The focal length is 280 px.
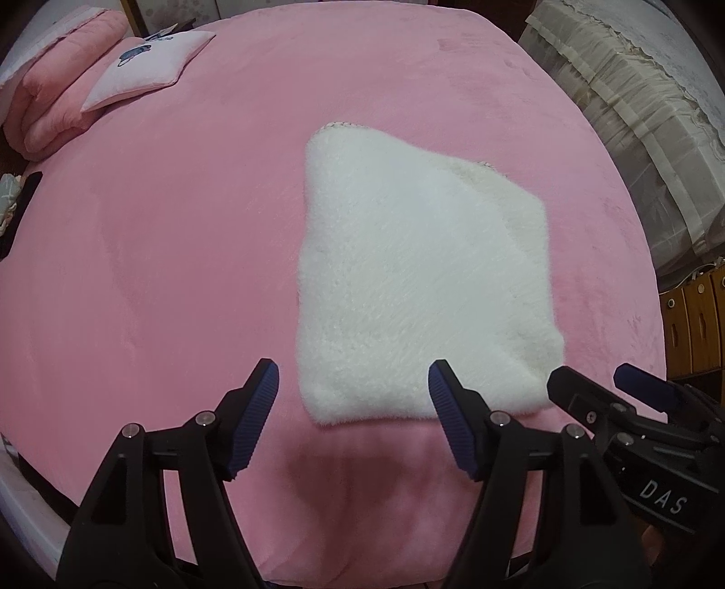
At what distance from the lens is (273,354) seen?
0.272m

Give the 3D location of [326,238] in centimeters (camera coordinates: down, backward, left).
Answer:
(-6.1, -30.1, 3.6)

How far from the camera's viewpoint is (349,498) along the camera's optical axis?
229 millimetres

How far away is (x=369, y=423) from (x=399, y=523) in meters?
0.125

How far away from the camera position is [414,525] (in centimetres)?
21.9

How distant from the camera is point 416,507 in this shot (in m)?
0.227

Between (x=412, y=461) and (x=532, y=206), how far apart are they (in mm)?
368

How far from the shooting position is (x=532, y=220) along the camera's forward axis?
0.327 meters

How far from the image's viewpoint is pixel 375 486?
234 millimetres

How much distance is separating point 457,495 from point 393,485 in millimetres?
76

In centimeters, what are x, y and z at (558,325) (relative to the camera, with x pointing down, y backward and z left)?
(4.1, -29.5, -26.2)

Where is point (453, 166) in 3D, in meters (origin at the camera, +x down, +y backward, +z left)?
(-0.180, -0.347, -0.133)

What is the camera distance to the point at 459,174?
1.125 feet

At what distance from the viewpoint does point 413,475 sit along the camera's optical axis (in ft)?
0.783

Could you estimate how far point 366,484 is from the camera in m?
0.235
